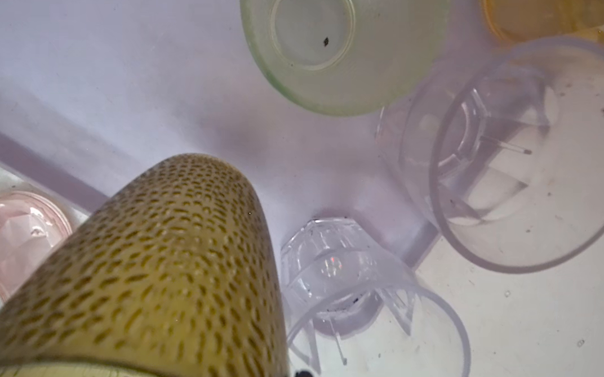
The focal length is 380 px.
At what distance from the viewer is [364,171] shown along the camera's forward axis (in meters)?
0.232

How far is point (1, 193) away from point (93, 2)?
114mm

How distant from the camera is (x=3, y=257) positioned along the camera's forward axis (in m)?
0.154

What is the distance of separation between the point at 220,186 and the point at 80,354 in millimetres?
68

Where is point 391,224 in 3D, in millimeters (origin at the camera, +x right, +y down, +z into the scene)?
(55, 21, 244)

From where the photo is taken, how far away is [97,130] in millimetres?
202

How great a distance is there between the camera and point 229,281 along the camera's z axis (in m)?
0.087

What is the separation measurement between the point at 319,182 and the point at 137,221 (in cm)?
14.8

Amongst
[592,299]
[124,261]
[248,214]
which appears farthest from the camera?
[592,299]

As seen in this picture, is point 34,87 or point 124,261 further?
point 34,87

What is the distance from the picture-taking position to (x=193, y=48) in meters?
0.197

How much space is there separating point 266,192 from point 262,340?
146mm

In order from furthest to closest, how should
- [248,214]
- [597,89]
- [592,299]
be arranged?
1. [592,299]
2. [597,89]
3. [248,214]

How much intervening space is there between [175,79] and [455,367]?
0.188m

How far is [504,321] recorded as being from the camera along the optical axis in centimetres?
28.2

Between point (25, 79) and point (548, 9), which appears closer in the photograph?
point (548, 9)

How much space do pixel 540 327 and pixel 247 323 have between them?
0.930 ft

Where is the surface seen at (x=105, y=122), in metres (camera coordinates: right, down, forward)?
(-0.109, -0.034, 0.201)

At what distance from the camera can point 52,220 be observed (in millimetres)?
206

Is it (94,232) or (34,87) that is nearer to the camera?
(94,232)

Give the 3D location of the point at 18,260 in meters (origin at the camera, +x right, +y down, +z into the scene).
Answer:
(-0.126, 0.030, 0.162)

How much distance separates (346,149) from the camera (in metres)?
0.226

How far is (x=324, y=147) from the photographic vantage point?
0.224m
